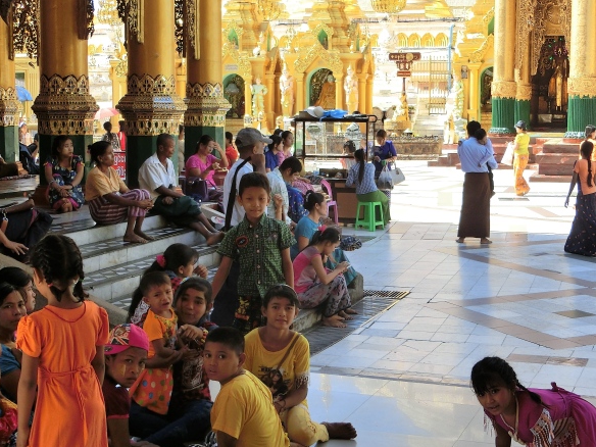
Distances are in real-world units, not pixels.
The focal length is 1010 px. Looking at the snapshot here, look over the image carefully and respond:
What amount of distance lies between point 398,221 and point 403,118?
18090 millimetres

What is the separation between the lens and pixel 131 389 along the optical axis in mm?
5416

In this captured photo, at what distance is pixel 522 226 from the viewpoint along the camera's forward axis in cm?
1499

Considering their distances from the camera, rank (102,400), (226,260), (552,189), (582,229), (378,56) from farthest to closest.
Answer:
1. (378,56)
2. (552,189)
3. (582,229)
4. (226,260)
5. (102,400)

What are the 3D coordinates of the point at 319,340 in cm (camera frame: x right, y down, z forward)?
(18, 94, 812)

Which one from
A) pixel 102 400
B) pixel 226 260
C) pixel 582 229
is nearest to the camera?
pixel 102 400

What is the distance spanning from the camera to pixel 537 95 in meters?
29.6

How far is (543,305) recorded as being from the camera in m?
9.40

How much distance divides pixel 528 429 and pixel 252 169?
177 inches

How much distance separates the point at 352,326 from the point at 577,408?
4.06 metres

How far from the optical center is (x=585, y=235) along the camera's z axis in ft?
39.8

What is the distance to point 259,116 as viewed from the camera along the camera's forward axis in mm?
34941

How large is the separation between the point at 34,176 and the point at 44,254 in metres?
11.5

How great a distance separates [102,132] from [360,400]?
2880 cm

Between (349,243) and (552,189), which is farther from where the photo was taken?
(552,189)

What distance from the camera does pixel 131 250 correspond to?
8.92 m

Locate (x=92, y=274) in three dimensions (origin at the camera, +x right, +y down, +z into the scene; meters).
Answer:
(-1.67, 0.41, 8.27)

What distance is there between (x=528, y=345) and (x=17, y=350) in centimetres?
419

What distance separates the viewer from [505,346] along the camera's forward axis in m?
7.88

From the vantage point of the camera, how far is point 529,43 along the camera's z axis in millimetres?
27934

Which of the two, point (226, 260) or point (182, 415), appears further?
point (226, 260)

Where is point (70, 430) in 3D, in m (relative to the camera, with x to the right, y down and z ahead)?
(-0.92, 0.84, 4.14)

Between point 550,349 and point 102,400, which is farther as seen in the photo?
point 550,349
